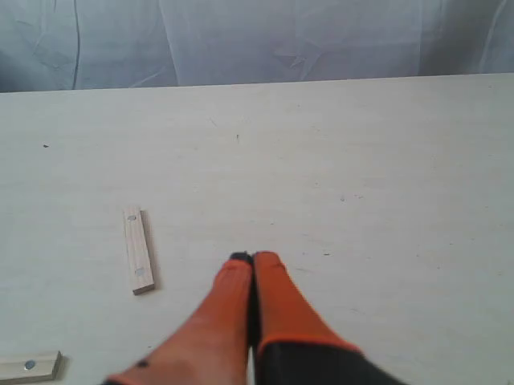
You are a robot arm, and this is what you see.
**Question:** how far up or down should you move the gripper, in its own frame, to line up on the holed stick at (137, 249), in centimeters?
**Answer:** 12.8 centimeters down

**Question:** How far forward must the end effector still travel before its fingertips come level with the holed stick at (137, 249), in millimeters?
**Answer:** 233 millimeters

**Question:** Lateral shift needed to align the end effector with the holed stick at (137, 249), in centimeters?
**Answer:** 11.0 centimeters left

